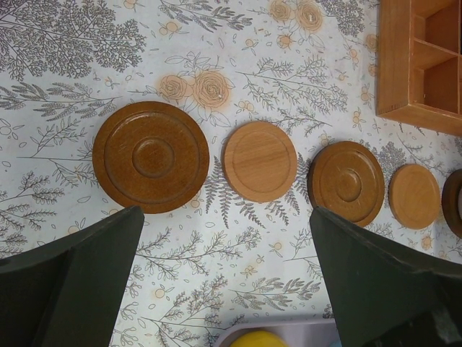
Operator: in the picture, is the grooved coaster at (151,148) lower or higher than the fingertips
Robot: higher
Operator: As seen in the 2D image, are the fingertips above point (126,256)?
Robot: yes
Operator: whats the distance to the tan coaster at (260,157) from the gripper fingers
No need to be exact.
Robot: ~17cm
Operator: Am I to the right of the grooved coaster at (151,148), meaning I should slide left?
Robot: yes
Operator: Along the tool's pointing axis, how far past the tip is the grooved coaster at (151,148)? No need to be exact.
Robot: ~11cm
